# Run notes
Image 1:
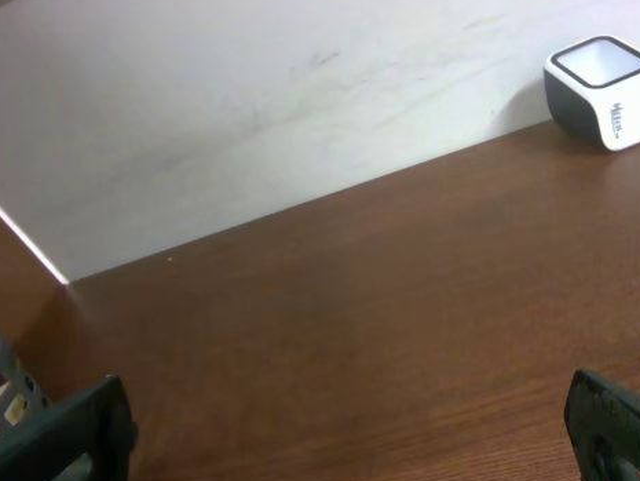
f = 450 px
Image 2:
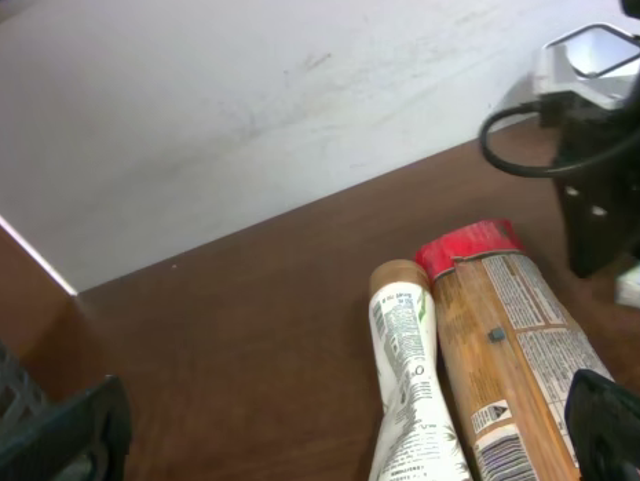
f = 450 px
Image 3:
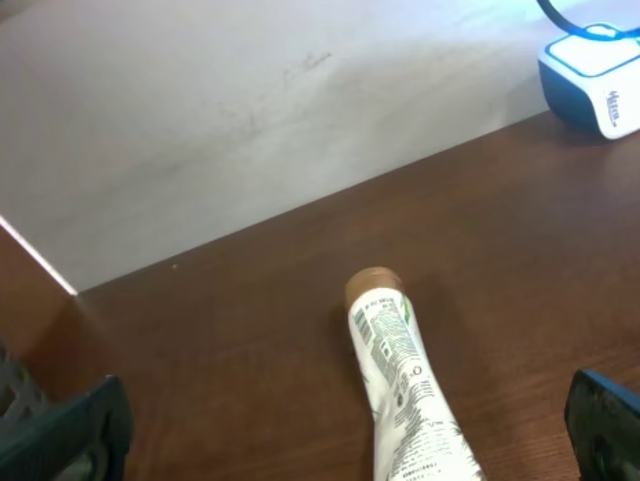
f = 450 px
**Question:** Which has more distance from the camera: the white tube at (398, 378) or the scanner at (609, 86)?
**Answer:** The scanner.

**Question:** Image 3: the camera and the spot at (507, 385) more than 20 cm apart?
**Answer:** Yes.

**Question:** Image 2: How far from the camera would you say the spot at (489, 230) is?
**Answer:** Approx. 34.2 cm.

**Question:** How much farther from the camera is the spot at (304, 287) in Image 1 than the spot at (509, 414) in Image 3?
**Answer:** 21.0 cm.

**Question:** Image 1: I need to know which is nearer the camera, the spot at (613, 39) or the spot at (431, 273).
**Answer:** The spot at (431, 273).

